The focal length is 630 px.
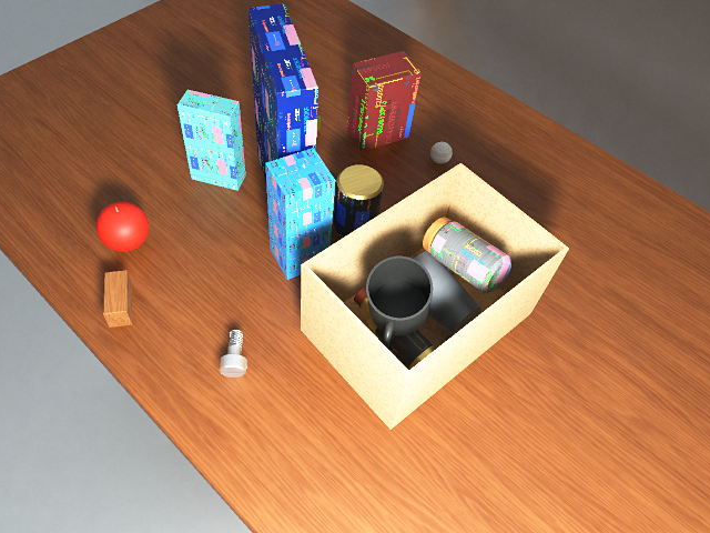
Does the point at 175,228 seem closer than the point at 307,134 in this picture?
No

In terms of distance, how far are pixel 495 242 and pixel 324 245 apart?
260 millimetres

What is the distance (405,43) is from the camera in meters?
1.379

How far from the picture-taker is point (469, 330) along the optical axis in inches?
30.94

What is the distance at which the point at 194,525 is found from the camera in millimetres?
1600

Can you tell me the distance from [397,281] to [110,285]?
42.5cm

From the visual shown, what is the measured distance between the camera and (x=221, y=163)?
1.052 meters

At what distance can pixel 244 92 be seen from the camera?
1249mm

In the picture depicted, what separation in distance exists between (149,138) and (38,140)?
0.201m

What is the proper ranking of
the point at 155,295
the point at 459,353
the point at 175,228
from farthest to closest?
the point at 175,228 > the point at 155,295 > the point at 459,353

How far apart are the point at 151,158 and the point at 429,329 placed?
0.589 m

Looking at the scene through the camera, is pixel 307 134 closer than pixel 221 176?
Yes

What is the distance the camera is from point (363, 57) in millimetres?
1342

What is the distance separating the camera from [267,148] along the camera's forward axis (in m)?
0.996

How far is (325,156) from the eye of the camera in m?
1.164

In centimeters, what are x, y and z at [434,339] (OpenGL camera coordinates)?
(11.9, -10.9, -95.4)

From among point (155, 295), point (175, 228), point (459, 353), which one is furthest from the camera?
point (175, 228)

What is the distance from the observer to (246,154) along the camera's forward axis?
115.1cm

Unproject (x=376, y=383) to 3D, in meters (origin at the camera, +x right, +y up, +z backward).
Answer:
(0.028, -0.152, -0.820)

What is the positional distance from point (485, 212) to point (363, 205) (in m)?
0.184

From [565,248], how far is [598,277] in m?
0.227

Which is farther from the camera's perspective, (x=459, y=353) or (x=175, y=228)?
(x=175, y=228)

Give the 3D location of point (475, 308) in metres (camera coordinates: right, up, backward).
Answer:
(0.172, -0.060, -0.910)
